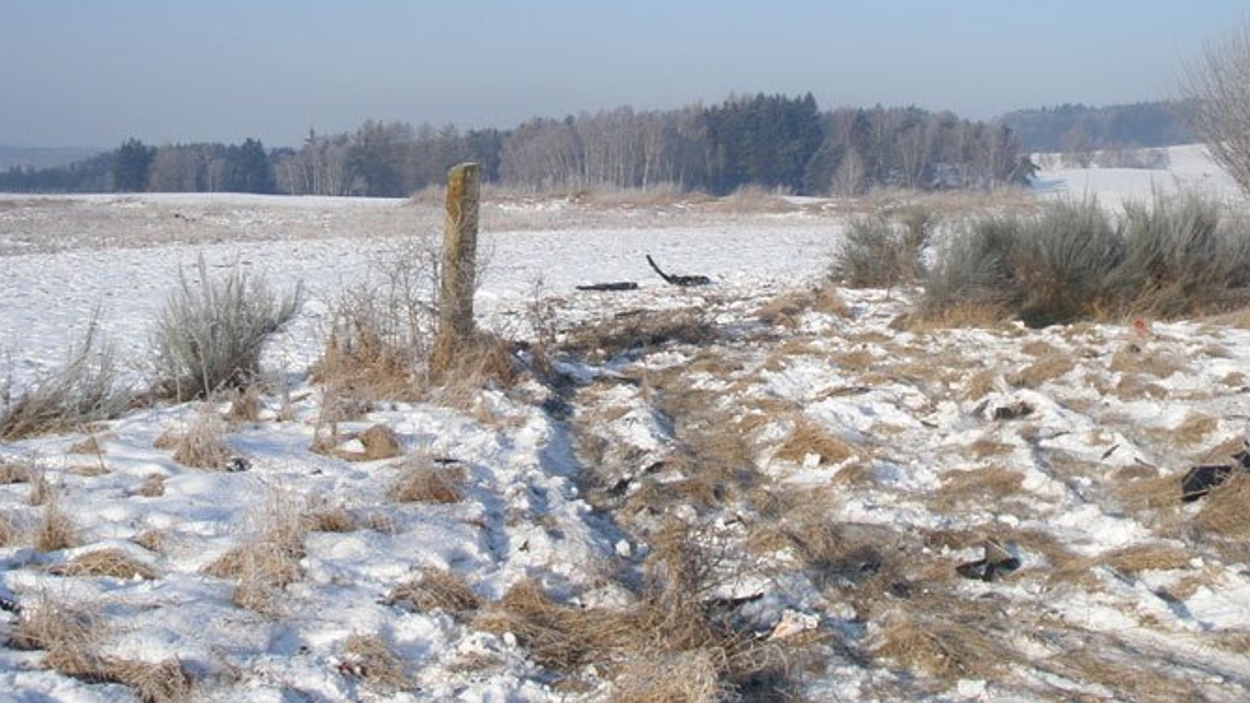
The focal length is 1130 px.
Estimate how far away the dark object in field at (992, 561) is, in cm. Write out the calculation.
Opposite edges: (963, 577), (1001, 544)
True span ≈ 22.4 cm
Span in the image = √((1001 − 963)² + (577 − 544)²) = 50 px
Depth = focal length × true span / span in the image = 1130 × 22.4 / 50 = 506.2 cm
